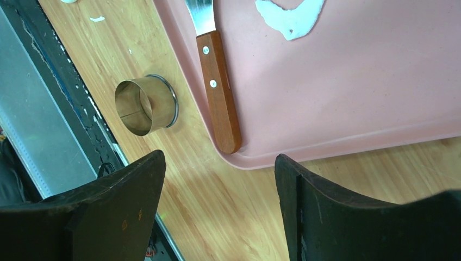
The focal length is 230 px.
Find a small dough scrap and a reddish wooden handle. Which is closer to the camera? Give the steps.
Small dough scrap: pixel (293, 22), depth ≈ 17.4 cm
Reddish wooden handle: pixel (224, 119), depth ≈ 22.1 cm
Compare the depths: 17.4 < 22.1
Closer: small dough scrap
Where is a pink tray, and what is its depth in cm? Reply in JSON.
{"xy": [349, 89], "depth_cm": 17.0}
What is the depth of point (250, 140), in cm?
23.1
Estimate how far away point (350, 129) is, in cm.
17.8
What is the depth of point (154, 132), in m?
0.316
